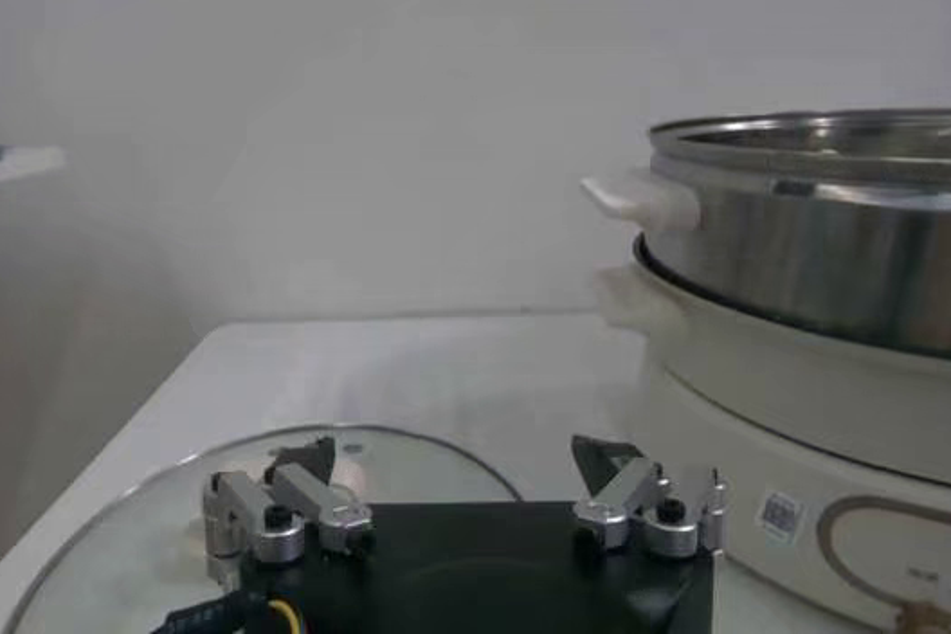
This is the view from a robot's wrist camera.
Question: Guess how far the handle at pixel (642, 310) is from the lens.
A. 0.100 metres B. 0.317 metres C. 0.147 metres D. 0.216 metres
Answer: B. 0.317 metres

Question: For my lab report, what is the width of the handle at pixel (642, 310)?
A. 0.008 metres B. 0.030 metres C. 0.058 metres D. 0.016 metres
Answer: B. 0.030 metres

